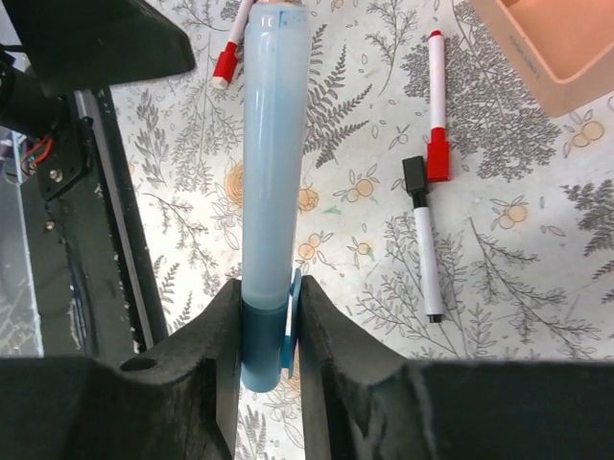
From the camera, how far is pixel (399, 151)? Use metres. 0.290 m
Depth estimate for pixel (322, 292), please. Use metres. 0.124 m
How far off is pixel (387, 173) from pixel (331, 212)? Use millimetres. 47 mm
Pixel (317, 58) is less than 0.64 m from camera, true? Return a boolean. true
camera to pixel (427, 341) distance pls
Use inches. 10.2 in
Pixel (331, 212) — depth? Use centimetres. 30.1 cm
